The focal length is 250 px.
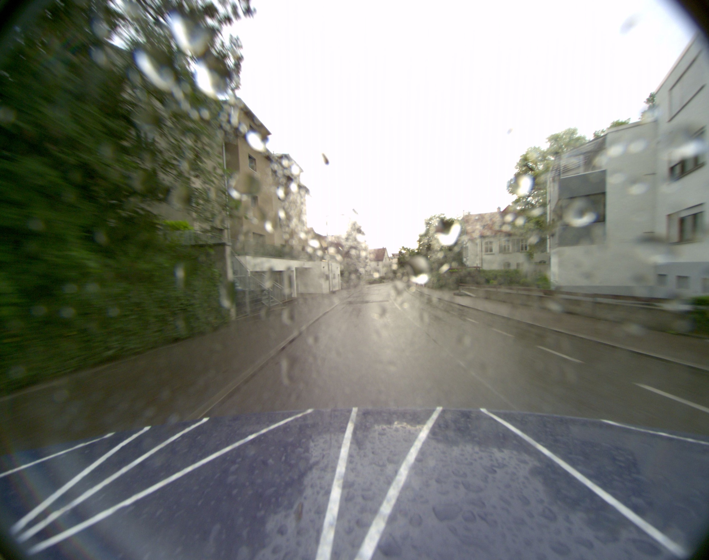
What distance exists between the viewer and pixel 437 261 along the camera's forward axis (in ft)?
176

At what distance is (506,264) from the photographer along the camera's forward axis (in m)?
38.0

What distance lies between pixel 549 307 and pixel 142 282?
42.5 feet

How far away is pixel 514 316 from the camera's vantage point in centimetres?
970

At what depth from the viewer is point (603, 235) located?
44.5 ft

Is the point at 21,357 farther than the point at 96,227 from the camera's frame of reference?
No

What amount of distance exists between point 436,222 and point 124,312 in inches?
2369

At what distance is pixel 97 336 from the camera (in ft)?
14.1

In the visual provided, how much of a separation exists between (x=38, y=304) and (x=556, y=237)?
2238 centimetres

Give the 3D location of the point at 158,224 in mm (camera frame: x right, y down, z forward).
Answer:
(-6072, -1784, 7666)

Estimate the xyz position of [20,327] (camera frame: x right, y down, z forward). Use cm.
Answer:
(-454, 60, 337)

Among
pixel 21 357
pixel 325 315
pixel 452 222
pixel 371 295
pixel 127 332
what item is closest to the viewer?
pixel 21 357

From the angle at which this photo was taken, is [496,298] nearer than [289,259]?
Yes

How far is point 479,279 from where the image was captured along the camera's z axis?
27324 millimetres

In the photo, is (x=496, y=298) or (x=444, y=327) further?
(x=496, y=298)

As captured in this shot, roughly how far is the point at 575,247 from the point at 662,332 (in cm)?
1035

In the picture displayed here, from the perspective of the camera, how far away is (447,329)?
800 centimetres

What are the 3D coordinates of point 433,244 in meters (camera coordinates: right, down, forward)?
(16.61, -8.27, 53.44)

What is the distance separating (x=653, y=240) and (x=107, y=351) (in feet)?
69.6

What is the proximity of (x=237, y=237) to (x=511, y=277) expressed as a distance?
27471mm

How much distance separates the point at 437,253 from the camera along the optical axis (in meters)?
54.2

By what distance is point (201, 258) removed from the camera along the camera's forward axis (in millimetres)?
8742

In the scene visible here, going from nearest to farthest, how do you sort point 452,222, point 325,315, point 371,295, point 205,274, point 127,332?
point 127,332, point 205,274, point 325,315, point 371,295, point 452,222
